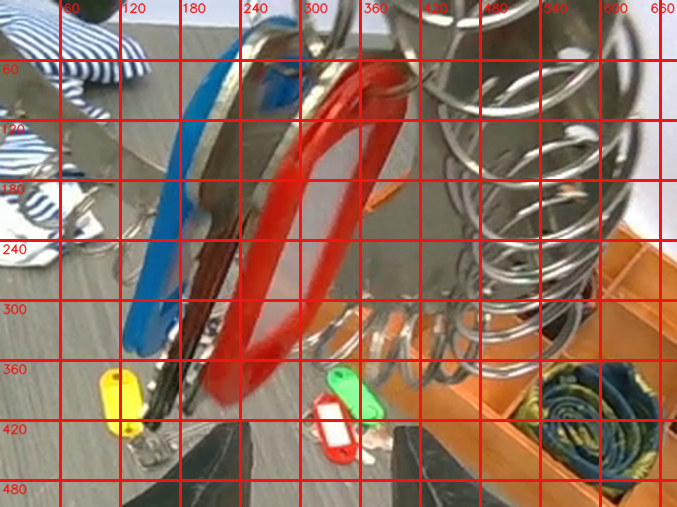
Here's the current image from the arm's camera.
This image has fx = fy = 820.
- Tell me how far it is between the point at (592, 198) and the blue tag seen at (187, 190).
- 1.9 in
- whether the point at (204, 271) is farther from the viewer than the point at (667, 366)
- No
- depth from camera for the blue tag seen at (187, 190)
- 3.3 in
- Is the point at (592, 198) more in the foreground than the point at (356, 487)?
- Yes
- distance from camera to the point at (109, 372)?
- 19.1 in
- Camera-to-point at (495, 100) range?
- 3.5 in
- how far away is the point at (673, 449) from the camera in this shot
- 20.6 in
